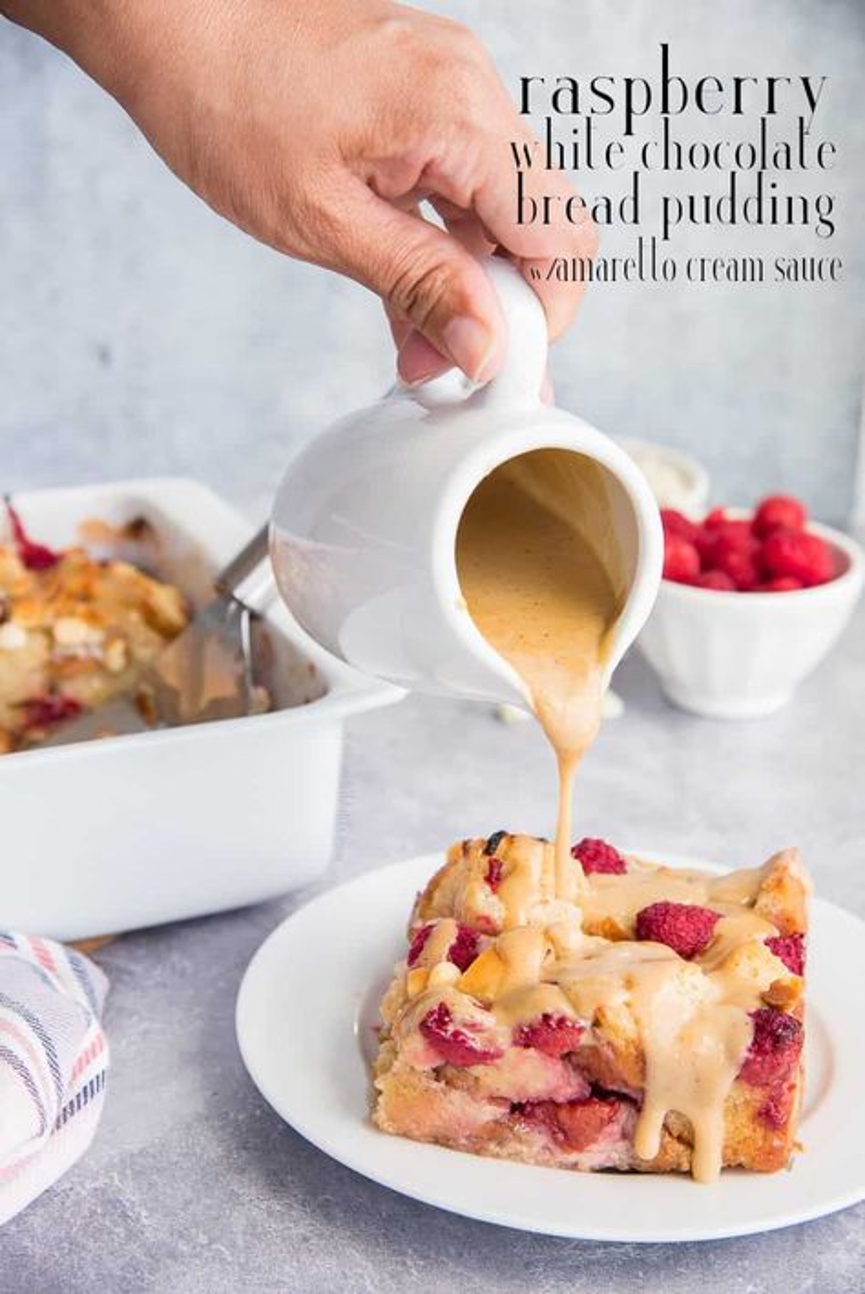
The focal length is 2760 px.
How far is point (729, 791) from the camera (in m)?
0.853
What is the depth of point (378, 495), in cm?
62.1
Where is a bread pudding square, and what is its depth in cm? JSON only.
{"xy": [597, 1012], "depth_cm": 62.2}
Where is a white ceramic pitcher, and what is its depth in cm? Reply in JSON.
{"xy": [416, 504], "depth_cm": 61.1}
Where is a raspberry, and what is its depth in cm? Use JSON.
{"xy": [573, 1119], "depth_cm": 62.6}
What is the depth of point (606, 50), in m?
1.070
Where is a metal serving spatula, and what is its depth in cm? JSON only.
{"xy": [196, 661], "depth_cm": 79.9}
